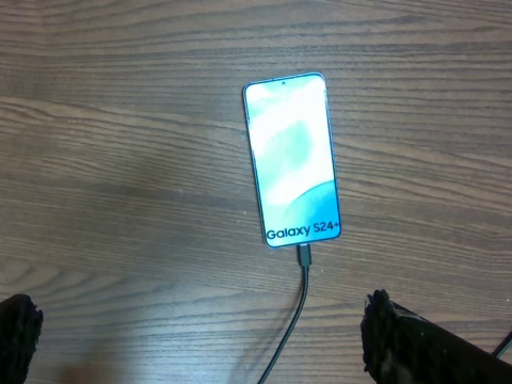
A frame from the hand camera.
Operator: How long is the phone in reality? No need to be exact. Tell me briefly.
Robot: Best guess, 16 centimeters.
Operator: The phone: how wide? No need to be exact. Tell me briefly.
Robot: 8 centimeters or so.
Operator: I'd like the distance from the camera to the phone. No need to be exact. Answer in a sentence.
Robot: It's about 32 centimeters away.
